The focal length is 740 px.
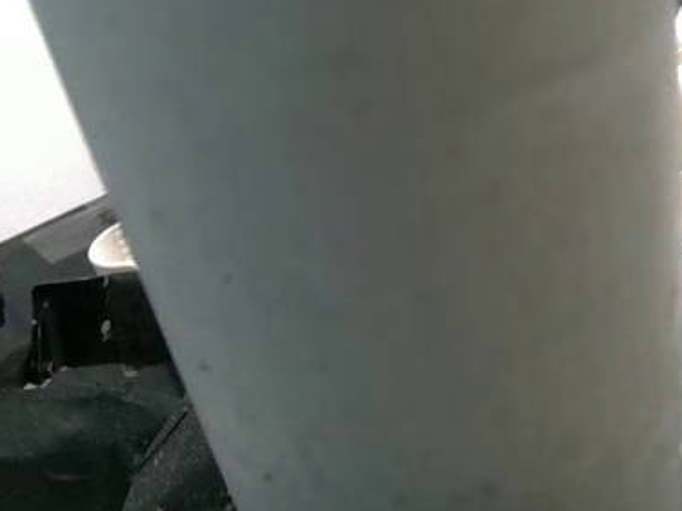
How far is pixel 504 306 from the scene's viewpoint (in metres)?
0.051

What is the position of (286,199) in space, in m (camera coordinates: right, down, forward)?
(-0.003, -0.004, 0.048)

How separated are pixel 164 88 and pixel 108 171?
0.037ft

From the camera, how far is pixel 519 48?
0.144 ft

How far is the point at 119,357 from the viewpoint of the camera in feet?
0.624

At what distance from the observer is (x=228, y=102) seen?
0.150 ft

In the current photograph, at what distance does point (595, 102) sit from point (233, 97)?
0.93 inches

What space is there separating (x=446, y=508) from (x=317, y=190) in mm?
25

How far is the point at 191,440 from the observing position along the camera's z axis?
7.1cm

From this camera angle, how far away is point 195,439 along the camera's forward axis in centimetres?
7.1

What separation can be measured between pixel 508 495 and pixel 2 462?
12.7 cm

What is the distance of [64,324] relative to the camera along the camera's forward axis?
189 millimetres

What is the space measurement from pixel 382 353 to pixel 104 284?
0.149 metres

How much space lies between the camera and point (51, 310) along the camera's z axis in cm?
18.8

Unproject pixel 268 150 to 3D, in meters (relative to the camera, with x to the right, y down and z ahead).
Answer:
(-0.005, -0.007, 0.046)

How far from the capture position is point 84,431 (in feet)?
0.498

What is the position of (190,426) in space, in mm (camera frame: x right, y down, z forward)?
(-14, 16, 73)
